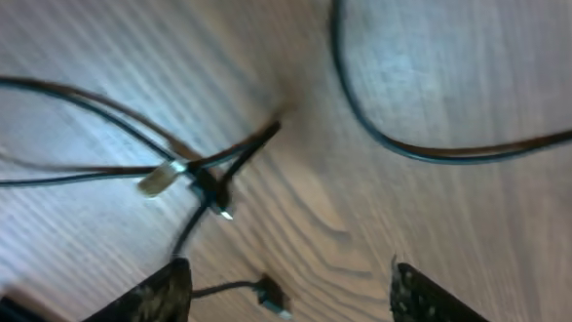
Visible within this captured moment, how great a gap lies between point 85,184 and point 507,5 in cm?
20.5

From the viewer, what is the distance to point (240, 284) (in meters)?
0.197

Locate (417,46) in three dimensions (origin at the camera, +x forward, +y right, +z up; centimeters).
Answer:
(12.8, 5.4, 4.7)

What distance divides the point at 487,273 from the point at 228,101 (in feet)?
0.625

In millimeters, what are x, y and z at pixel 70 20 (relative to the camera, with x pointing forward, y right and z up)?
(124, -83, 54)

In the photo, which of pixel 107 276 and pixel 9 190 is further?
pixel 107 276

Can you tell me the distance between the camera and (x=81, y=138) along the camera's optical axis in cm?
14.8

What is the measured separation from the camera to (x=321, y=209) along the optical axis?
169mm

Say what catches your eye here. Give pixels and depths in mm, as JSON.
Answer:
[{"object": "plug", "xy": [273, 298], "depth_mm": 204}]

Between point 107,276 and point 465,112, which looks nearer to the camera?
point 465,112

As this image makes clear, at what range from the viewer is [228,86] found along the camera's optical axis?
13.7 centimetres

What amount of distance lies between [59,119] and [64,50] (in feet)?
0.105

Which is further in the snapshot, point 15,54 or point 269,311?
point 269,311

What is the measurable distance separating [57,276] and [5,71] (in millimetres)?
124

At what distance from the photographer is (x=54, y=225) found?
0.173 metres

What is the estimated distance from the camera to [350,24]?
125 millimetres

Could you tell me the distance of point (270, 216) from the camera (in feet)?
0.561

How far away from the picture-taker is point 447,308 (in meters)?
0.064
